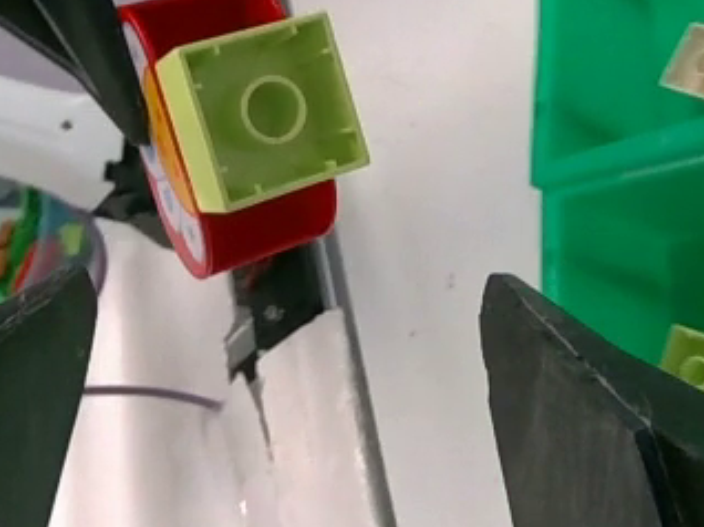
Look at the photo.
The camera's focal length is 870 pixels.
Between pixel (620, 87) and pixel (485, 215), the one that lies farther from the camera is pixel (485, 215).
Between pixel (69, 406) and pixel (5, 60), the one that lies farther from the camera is pixel (5, 60).
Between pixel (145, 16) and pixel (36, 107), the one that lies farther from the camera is pixel (36, 107).
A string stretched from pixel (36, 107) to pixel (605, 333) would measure 365 mm.
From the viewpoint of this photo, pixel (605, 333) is 369 mm away.
